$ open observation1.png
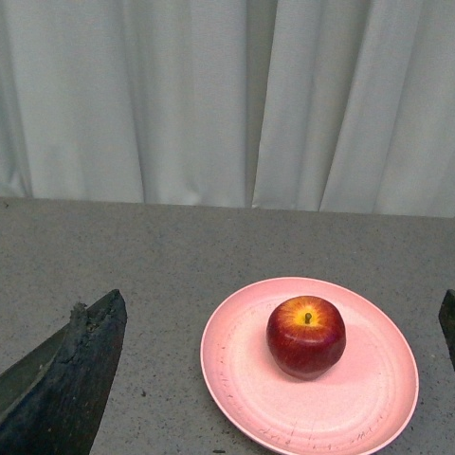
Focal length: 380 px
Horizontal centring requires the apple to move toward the left.
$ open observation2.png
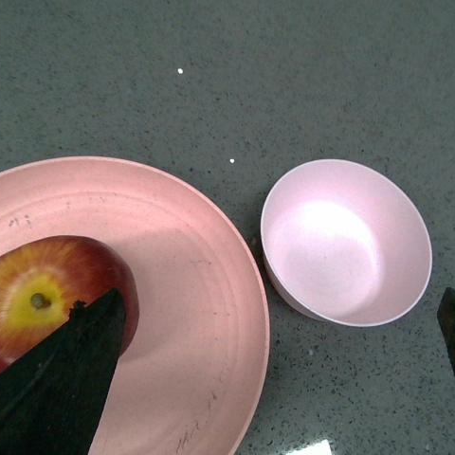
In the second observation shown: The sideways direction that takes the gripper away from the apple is right.
